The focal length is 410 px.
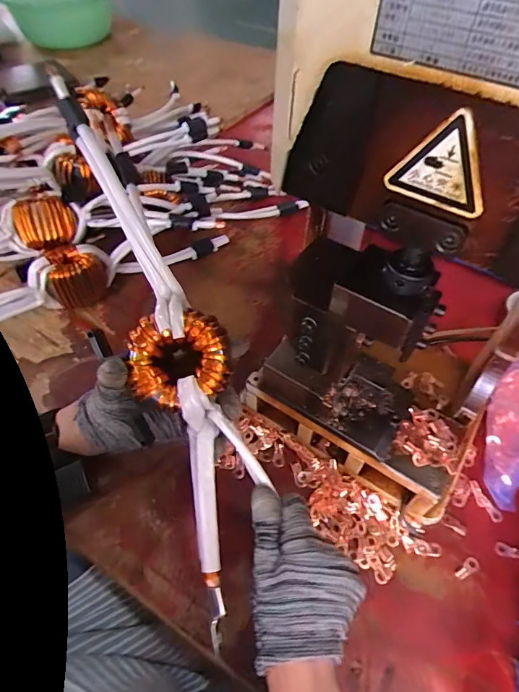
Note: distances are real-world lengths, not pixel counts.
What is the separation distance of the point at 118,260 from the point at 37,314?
0.426 feet

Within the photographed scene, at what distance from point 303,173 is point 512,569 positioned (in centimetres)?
38.7

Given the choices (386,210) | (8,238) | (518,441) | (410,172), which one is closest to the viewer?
(410,172)

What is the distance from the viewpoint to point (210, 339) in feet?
0.985

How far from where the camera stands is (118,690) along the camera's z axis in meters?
0.386

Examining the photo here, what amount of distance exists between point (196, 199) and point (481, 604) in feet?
2.012

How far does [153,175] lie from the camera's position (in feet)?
2.052

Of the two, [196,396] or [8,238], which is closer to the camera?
[196,396]

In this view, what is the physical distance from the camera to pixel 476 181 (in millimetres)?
187

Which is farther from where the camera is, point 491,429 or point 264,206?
point 264,206

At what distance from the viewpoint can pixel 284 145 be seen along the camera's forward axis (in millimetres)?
215

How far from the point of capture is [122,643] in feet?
1.427

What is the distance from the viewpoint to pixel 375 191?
21.8 centimetres

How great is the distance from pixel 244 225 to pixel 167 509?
1.524 ft

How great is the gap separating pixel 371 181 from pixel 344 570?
0.248 metres

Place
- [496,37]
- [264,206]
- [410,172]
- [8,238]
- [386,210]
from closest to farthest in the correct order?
[496,37], [410,172], [386,210], [8,238], [264,206]

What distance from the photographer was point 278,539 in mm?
292

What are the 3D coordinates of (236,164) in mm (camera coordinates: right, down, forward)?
(-43, -330, 744)

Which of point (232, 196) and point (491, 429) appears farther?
point (232, 196)

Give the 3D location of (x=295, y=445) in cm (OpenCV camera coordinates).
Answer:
(3.8, 10.5, 43.2)

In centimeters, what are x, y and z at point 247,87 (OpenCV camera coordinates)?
(-3.2, -70.2, 111.4)

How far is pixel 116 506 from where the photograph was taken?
397 millimetres

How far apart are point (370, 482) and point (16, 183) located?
0.556m
